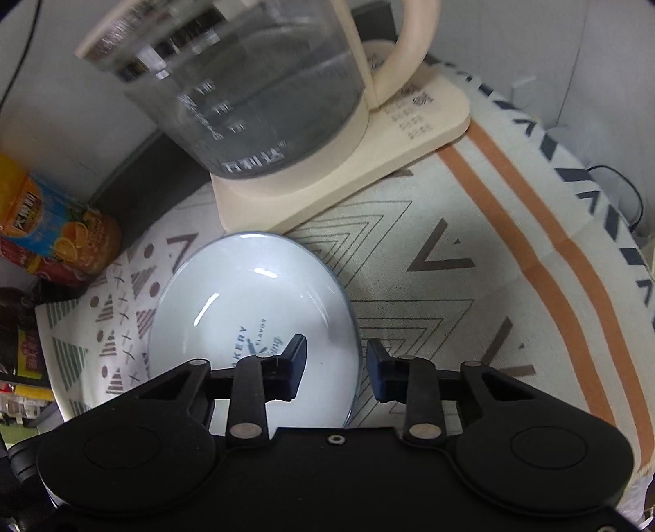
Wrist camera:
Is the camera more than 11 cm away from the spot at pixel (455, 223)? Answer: yep
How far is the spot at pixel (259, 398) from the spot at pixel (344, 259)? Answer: Roughly 14.8 cm in a straight line.
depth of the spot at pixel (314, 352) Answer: 19.5 cm from the camera.
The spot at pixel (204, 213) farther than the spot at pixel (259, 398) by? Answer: The gap is 19.5 cm.
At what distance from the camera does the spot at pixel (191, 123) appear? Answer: The camera is 13.9 cm from the spot at pixel (191, 123).
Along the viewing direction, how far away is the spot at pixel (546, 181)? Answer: 18.1 cm from the camera.
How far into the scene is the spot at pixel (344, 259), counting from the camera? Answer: Around 21.0 cm.
